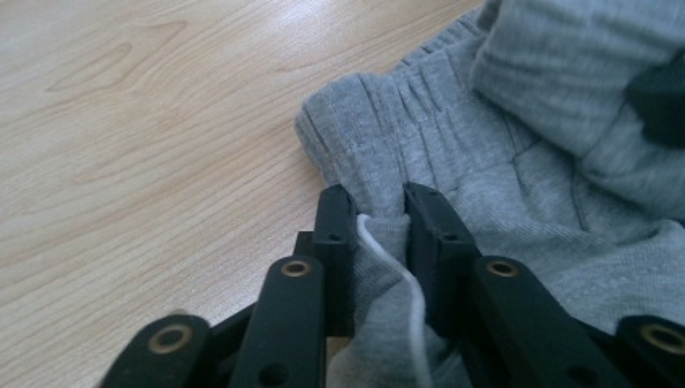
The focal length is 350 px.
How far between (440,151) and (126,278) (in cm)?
10.3

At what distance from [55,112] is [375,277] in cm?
13.8

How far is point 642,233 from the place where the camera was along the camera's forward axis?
8.8 centimetres

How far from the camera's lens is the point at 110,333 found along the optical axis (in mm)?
101

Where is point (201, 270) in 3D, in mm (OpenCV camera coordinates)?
(-44, 24, 109)

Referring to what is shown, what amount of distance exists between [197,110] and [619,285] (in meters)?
0.141

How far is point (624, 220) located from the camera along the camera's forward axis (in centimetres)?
9.0

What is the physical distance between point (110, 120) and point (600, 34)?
0.157 metres

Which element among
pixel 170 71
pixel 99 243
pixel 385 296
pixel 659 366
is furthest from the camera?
pixel 170 71

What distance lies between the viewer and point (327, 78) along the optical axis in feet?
0.466

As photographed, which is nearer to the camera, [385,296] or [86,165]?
[385,296]

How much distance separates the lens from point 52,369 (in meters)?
0.097

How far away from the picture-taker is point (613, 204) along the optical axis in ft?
0.302

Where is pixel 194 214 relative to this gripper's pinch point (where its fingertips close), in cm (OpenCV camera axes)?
(-5.9, -0.1, 0.3)

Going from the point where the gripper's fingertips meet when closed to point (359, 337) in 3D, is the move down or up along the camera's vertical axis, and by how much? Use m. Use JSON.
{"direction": "down", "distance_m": 0.025}

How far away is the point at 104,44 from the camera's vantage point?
5.86 inches

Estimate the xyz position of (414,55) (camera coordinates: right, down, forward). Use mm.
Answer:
(25, -50, 126)

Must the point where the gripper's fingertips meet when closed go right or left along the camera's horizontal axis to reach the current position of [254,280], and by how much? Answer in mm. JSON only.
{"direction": "left", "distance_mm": 37}

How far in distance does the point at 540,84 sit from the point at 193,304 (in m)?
0.123

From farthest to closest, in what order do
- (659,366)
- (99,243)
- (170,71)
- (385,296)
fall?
(170,71) → (99,243) → (385,296) → (659,366)

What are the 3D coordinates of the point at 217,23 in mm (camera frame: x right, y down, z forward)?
(-56, -76, 155)

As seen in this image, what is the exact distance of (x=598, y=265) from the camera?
8.3 centimetres

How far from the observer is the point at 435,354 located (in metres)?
0.075

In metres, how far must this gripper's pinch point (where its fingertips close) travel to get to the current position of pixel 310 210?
0.021

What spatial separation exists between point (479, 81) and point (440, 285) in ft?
0.222

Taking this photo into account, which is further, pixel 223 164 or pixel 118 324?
pixel 223 164

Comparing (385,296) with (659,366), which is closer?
(659,366)
